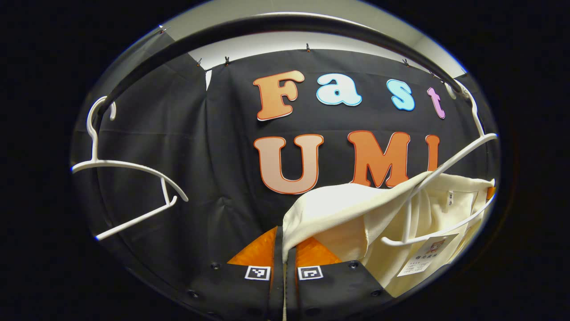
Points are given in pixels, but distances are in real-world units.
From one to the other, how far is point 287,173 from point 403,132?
0.704m

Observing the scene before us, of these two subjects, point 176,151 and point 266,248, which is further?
point 176,151

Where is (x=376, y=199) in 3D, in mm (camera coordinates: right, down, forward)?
(80, 37, 104)

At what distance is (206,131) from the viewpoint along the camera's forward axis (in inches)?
29.37

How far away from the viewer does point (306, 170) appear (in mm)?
692

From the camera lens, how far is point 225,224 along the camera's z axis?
0.726 m

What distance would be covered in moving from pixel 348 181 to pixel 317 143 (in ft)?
0.871

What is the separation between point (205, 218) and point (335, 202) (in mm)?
763

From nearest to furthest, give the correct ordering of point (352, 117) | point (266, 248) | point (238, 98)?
point (266, 248), point (352, 117), point (238, 98)

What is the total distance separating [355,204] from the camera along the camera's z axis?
110mm

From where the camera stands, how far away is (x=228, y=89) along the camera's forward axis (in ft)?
2.534

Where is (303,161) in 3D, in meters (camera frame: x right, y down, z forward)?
(0.091, -0.009, 0.689)

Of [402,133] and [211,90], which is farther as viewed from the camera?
[211,90]

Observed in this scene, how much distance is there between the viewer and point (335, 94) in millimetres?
658

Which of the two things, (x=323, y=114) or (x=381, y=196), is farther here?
(x=323, y=114)

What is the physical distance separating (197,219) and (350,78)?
122.7 cm

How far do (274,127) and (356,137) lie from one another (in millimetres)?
420

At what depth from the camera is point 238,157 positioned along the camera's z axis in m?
0.828

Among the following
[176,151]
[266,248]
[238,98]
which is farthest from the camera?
[238,98]

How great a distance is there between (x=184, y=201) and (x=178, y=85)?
0.690 metres

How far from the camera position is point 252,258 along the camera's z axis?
77 millimetres

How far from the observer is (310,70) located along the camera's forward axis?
68.2 cm

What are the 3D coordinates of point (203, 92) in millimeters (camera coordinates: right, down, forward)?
(-559, -548, 739)
